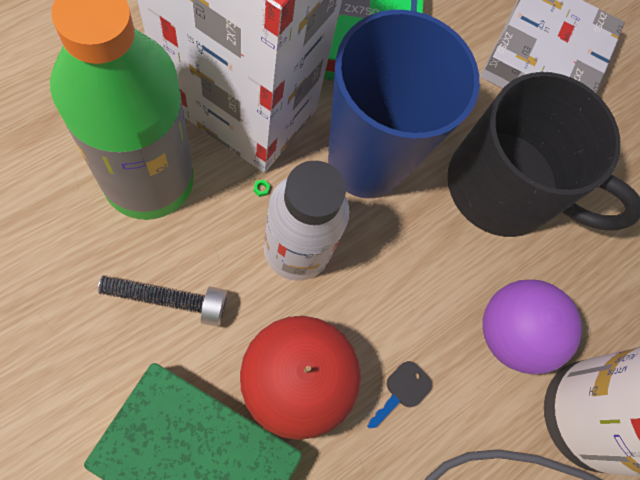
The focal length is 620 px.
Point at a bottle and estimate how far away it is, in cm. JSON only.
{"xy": [122, 107], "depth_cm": 27.5}
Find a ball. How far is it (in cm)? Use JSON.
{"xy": [532, 326], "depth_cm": 34.6}
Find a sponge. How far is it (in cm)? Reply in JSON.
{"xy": [186, 438], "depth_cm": 32.9}
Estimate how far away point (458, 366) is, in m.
0.389
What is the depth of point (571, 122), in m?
0.398
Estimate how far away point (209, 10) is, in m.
0.288
